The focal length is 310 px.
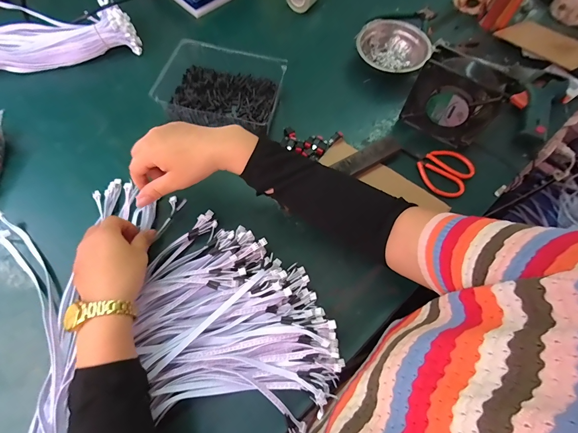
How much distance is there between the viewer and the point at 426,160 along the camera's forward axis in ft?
1.61

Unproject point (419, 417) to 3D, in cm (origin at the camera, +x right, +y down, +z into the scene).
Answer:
(9.5, 14.7, 22.5)

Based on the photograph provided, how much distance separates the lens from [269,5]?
0.68m

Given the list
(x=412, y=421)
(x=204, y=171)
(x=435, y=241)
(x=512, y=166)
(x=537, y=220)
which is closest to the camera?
(x=412, y=421)

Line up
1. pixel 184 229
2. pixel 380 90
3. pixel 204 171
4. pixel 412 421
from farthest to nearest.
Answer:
pixel 380 90
pixel 184 229
pixel 204 171
pixel 412 421

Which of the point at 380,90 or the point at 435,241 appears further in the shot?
the point at 380,90

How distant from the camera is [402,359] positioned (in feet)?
0.84

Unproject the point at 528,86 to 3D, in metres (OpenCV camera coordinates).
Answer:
(0.405, -0.219, 0.524)

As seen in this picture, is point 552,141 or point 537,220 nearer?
point 552,141

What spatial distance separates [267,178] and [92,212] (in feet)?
0.88

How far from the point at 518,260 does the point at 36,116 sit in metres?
0.69

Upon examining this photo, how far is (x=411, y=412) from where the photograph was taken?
0.756 ft

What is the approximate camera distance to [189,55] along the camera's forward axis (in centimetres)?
51.8

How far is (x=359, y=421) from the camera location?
0.26 m

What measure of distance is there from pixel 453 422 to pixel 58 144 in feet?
2.00

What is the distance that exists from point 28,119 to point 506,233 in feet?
2.25

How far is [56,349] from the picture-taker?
0.34 meters

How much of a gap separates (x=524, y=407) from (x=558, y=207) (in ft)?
2.85

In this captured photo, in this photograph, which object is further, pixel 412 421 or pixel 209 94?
pixel 209 94

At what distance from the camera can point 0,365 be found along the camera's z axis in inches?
14.12

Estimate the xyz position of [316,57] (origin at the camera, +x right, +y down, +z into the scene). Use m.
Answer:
(0.053, -0.302, 0.589)

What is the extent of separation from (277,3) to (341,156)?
436mm

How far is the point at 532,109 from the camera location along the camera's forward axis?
0.51 meters
